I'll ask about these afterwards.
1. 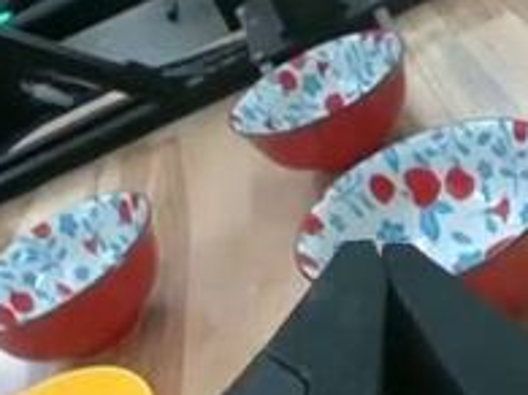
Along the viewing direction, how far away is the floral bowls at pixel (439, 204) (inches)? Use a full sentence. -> The range from the camera to the floral bowls at pixel (439, 204) is 16.4 inches.
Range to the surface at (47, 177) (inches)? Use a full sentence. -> The surface at (47, 177) lies at roughly 31.3 inches from the camera.
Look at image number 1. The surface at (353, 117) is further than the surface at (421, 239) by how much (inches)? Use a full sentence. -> The difference in camera distance, the surface at (353, 117) minus the surface at (421, 239), is 3.3 inches.
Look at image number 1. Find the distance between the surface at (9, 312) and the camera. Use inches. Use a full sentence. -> Along the camera's viewing axis, the surface at (9, 312) is 20.5 inches out.
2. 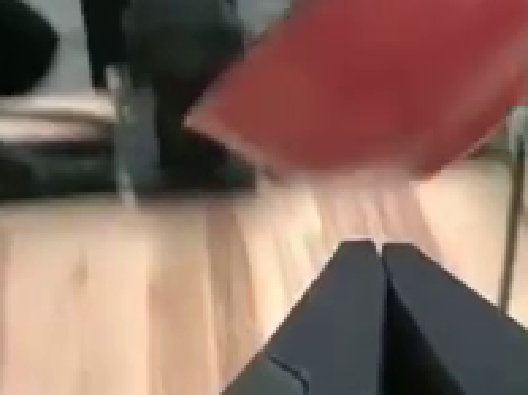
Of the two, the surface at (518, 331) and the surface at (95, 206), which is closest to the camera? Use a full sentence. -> Weighing the surface at (518, 331) against the surface at (95, 206) for camera distance, the nearer is the surface at (518, 331).
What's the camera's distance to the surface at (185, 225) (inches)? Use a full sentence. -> In this image, the depth of the surface at (185, 225) is roughly 26.7 inches.
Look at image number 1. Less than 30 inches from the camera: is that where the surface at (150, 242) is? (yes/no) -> yes
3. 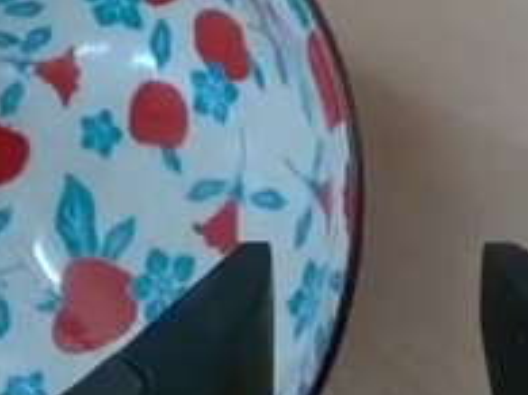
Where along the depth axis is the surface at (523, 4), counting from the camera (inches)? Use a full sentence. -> The distance from the camera to the surface at (523, 4) comes out to 6.3 inches.
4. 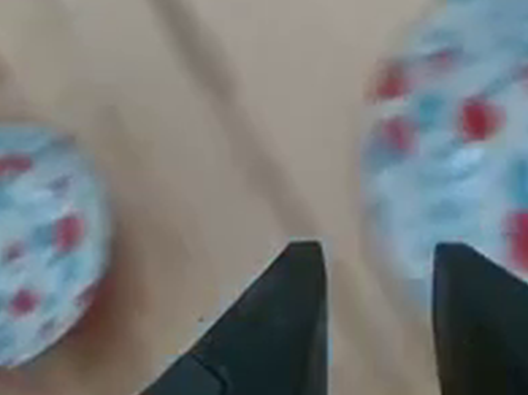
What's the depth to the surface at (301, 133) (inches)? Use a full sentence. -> From the lens, the surface at (301, 133) is about 11.4 inches away.
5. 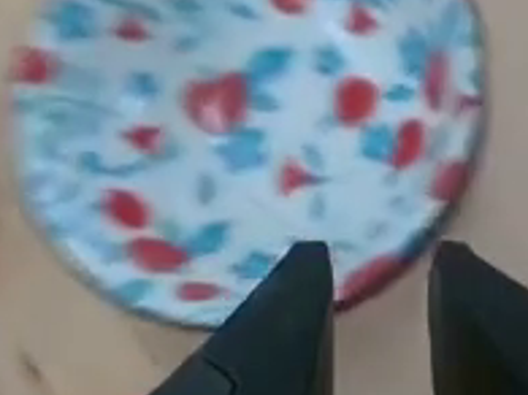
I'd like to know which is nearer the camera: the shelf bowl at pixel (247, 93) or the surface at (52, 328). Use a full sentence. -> Looking at the shelf bowl at pixel (247, 93) and the surface at (52, 328), what sits nearer the lens is the shelf bowl at pixel (247, 93).
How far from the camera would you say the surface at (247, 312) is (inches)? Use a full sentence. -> The distance between the lens and the surface at (247, 312) is 3.3 inches.
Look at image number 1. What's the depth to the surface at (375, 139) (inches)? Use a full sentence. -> The camera sees the surface at (375, 139) at a depth of 20.6 inches.
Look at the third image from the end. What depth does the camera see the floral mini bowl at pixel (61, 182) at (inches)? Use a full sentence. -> Relative to the camera, the floral mini bowl at pixel (61, 182) sits at a depth of 6.9 inches.
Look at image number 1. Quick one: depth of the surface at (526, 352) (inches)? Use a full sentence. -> The camera depth at the surface at (526, 352) is 3.0 inches.
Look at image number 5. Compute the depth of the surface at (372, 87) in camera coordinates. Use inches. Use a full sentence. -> The distance from the camera to the surface at (372, 87) comes out to 9.6 inches.
